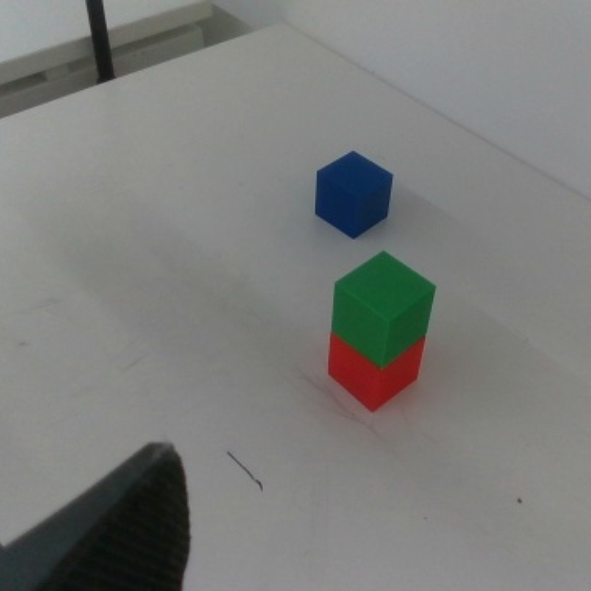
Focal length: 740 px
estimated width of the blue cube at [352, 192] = 7.7 centimeters.
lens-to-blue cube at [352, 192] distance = 65.1 centimeters.
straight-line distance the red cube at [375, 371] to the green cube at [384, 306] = 6.0 centimeters.
